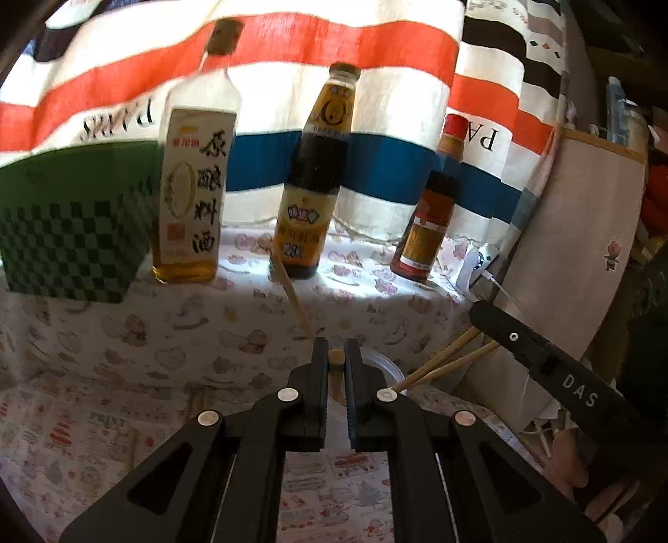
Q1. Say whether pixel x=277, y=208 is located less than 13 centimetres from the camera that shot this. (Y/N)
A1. N

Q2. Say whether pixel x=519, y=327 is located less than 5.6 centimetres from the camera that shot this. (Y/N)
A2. N

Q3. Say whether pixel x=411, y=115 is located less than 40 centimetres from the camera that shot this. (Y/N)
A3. Y

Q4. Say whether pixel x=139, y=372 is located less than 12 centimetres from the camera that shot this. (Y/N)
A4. N

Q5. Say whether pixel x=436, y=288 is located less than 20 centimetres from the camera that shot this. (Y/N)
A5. N

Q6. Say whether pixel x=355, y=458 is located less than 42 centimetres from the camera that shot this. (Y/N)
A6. Y

